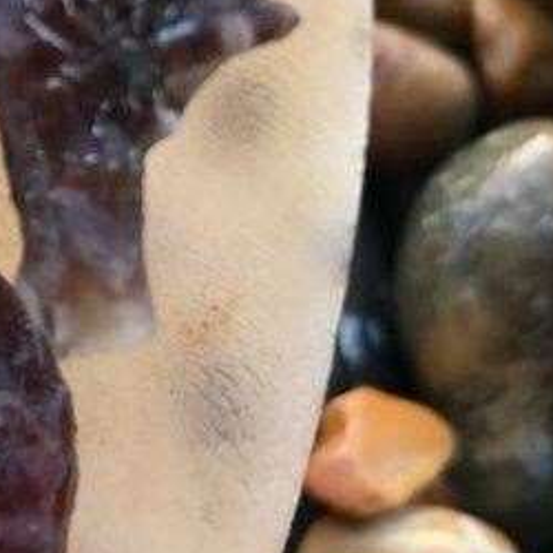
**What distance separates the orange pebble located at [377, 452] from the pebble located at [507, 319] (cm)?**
around 1.4 centimeters

